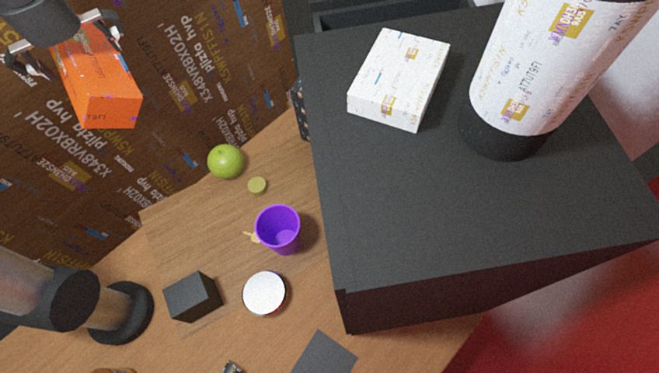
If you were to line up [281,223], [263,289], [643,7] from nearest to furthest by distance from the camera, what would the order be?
[643,7]
[263,289]
[281,223]

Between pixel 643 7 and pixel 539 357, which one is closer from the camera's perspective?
pixel 643 7

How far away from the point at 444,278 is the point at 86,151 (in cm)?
99.5

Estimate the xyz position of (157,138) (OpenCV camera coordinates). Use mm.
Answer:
(-525, -146, 1067)

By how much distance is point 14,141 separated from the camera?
784 millimetres

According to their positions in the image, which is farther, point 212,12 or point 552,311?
point 212,12

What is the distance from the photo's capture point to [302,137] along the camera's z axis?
0.838m

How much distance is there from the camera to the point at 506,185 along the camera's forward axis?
0.294 meters

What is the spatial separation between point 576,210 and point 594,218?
0.044ft

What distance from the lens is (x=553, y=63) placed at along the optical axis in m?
0.208

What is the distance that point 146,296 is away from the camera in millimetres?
672

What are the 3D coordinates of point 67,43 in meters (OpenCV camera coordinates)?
(-0.387, -0.212, 0.516)

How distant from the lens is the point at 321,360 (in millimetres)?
628

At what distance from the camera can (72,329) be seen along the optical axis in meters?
0.505

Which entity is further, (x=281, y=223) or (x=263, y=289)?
(x=281, y=223)

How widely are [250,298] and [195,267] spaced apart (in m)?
0.153

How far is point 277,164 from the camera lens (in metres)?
0.824

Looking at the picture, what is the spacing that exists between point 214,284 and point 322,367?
26.1 cm

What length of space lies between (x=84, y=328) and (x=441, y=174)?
74.6 cm

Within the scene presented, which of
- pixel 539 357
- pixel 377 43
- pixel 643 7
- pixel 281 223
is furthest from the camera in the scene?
pixel 281 223

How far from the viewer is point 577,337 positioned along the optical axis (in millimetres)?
429

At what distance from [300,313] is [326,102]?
0.462m

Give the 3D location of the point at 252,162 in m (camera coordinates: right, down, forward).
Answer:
(-0.182, -0.058, 0.831)
